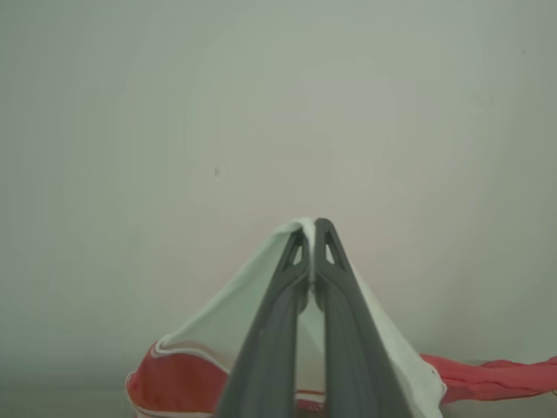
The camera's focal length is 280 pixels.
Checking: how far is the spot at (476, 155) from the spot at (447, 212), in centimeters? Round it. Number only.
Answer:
13
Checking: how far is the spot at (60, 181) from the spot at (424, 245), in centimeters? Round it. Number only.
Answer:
62
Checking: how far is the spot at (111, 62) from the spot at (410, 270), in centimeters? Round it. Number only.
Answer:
61
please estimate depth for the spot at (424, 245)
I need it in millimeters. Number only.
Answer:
560
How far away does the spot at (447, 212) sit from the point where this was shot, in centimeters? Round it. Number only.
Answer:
55
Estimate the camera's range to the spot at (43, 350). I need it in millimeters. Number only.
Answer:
410
